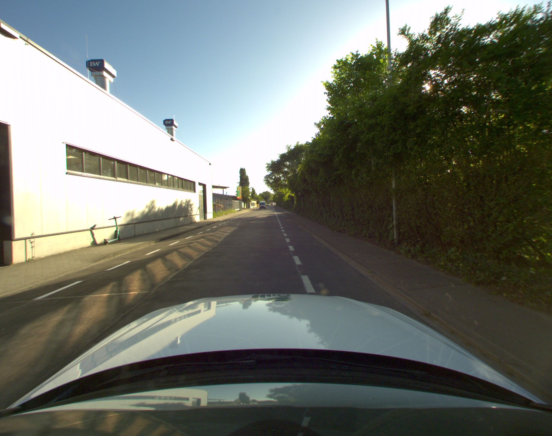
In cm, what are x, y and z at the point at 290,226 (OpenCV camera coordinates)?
(93, 52, 1578)

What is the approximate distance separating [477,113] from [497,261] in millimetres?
2652

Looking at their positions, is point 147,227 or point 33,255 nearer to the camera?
point 33,255

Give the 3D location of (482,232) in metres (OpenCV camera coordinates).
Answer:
(3.81, 0.25, 4.58)

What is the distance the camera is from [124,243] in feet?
35.4

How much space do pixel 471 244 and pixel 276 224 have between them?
502 inches

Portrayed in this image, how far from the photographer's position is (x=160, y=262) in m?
6.51

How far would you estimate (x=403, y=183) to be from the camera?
6846 millimetres

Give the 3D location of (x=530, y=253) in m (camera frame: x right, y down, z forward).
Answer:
(3.99, 0.55, 3.95)

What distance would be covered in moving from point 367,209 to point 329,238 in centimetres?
191

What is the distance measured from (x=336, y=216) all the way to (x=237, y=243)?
24.2ft

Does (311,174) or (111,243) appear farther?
(311,174)

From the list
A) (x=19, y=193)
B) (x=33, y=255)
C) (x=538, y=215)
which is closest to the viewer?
(x=538, y=215)

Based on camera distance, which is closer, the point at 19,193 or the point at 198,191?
the point at 19,193

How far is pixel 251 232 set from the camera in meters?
12.5

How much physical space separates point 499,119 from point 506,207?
4.66 feet

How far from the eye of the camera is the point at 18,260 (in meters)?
7.29

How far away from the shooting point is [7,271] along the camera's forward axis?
21.2 feet

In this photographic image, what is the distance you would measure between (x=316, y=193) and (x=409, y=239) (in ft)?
37.0

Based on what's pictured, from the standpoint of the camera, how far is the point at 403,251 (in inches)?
268

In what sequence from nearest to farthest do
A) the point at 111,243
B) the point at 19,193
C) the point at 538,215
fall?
the point at 538,215
the point at 19,193
the point at 111,243

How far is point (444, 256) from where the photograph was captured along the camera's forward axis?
5.49m

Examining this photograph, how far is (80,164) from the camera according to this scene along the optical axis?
9793 mm
